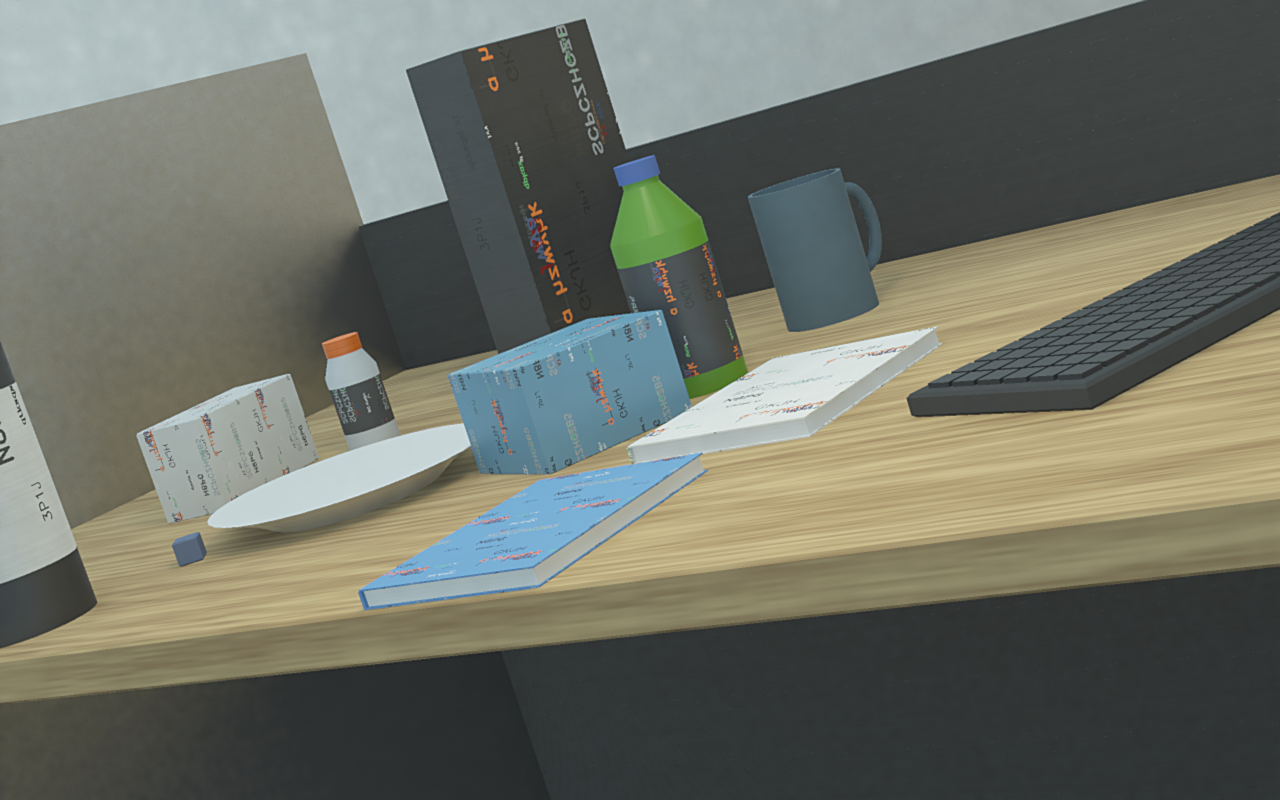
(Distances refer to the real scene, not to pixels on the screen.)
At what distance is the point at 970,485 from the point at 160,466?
79.7 cm

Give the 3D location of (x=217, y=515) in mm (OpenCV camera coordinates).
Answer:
(-297, 81, 1335)

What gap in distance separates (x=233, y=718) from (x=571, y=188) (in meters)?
0.595

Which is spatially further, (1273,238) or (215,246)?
(215,246)

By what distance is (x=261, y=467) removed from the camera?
1.511 m

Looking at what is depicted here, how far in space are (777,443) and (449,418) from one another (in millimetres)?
540

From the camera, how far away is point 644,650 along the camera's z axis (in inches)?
77.17

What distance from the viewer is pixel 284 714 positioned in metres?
1.790

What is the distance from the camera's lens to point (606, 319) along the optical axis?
130.0 centimetres

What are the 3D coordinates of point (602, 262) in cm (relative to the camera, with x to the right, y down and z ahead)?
(-3.1, -11.3, 155.7)

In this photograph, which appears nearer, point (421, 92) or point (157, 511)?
point (421, 92)

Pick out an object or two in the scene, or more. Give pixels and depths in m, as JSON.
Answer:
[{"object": "book", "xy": [786, 397], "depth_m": 1.154}]

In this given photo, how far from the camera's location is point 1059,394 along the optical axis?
0.956m

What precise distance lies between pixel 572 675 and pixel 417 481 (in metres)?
0.781

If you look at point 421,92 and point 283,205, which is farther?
point 283,205

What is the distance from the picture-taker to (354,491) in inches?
53.15

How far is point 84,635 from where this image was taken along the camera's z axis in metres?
1.168

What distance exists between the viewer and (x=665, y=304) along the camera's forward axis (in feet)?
4.291
